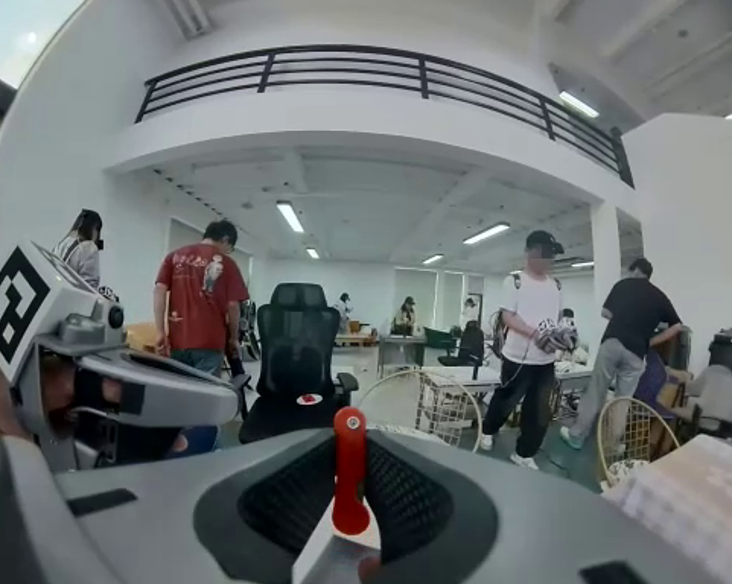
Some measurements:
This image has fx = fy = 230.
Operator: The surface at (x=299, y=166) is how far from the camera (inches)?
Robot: About 95 in.
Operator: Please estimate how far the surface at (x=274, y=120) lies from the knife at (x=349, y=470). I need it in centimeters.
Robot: Straight line: 223 cm.
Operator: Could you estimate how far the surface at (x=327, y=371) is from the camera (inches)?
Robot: It's about 53 in away.
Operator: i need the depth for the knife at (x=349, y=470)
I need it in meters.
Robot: I'd estimate 0.09 m.
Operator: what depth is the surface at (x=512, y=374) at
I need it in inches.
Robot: It's roughly 54 in from the lens.
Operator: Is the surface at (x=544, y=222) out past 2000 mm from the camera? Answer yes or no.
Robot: yes
